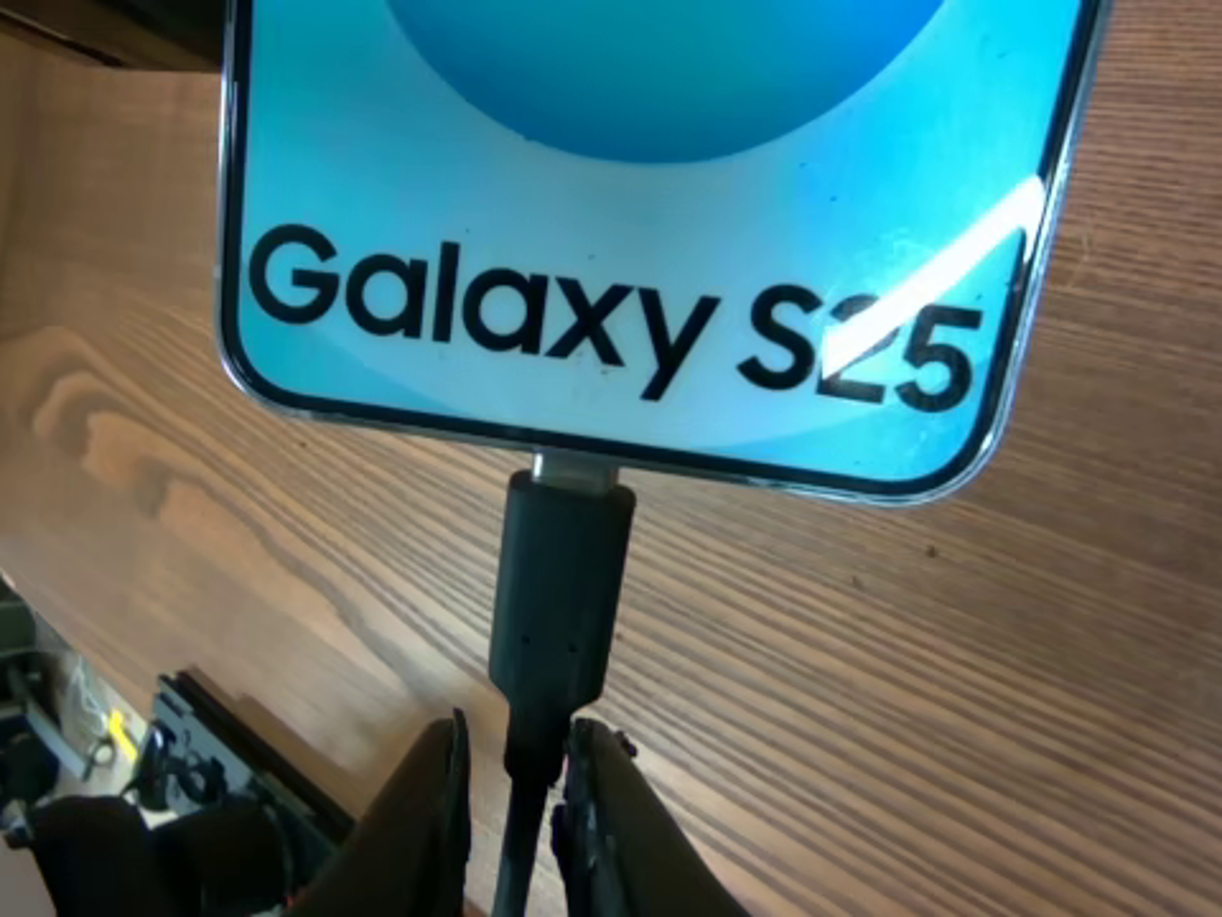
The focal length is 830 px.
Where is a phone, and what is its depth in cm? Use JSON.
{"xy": [637, 230], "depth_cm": 6.8}
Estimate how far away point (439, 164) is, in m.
0.069
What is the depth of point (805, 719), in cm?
30.8
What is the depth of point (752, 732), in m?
0.320
